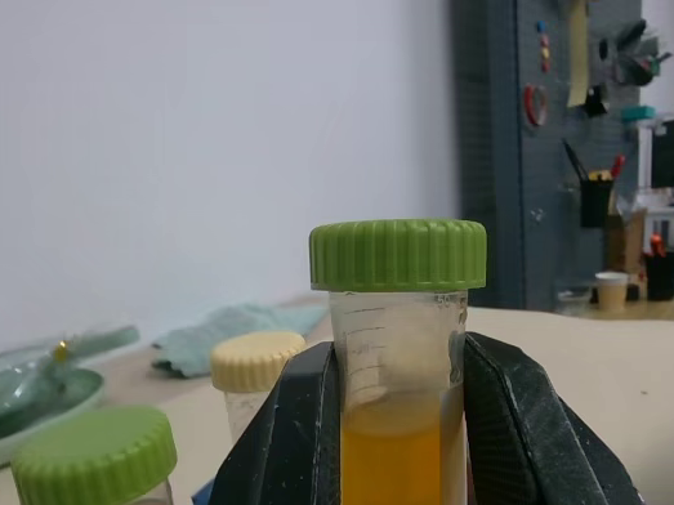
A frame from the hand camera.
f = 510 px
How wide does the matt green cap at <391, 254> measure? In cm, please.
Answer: 1.1 cm.
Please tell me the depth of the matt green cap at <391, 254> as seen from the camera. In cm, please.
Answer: 7.8 cm.
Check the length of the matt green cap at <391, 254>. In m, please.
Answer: 0.030 m.
